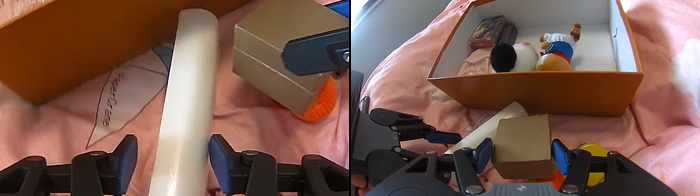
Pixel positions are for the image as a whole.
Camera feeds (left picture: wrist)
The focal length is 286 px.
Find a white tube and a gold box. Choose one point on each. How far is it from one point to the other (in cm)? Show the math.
White tube: at (193, 62), depth ≈ 16.8 cm
Gold box: at (273, 47), depth ≈ 14.4 cm
Gap across the image ≈ 4.2 cm
Depth gap = 16.8 − 14.4 = 2.4 cm
Straight-line distance = √(gap across the image² + depth gap²) = √(4.2² + 2.4²) = 4.8 cm
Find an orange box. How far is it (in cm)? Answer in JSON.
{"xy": [98, 16], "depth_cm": 15.9}
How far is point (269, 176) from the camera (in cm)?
8.4
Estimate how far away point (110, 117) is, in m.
0.21
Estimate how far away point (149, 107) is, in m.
0.22
